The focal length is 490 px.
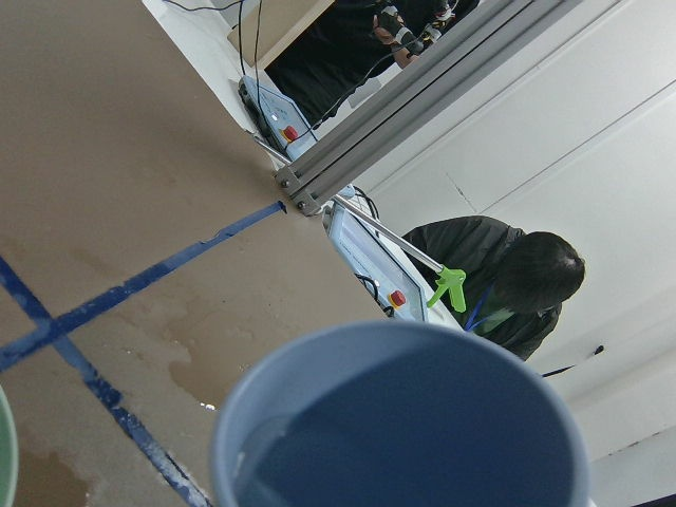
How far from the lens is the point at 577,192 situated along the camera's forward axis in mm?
2335

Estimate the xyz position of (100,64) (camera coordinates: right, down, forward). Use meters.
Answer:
(-0.213, -0.167, 0.436)

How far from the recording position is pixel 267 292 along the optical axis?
0.436 m

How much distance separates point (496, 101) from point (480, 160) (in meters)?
0.279

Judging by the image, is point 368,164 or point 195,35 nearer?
point 368,164

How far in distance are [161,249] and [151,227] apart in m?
0.019

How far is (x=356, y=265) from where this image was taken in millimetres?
871

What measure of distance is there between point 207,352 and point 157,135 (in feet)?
0.721

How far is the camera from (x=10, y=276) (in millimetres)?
246

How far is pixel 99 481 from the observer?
8.73 inches

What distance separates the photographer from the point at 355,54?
4.987 feet

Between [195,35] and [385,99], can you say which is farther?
[195,35]

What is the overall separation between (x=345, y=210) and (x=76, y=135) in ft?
2.273

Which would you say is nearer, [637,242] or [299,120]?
[299,120]

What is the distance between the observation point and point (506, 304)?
143.6 cm

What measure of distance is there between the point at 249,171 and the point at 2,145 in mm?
284

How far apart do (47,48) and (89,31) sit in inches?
3.23

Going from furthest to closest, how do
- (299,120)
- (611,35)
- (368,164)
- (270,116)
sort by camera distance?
(611,35) → (299,120) → (270,116) → (368,164)

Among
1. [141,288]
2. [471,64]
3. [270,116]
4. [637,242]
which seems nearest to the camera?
[141,288]

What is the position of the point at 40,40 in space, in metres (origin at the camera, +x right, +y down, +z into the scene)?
(-0.236, -0.167, 0.384)

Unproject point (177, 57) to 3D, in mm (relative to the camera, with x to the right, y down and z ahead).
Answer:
(-195, -235, 589)

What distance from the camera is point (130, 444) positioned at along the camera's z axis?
0.803 feet

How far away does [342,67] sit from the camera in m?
1.538
